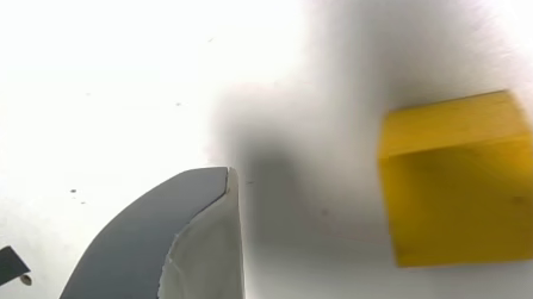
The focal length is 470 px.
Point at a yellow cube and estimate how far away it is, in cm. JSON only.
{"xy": [460, 179], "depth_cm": 13.0}
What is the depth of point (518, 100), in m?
0.151
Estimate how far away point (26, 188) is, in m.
0.246
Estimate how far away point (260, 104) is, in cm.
18.1
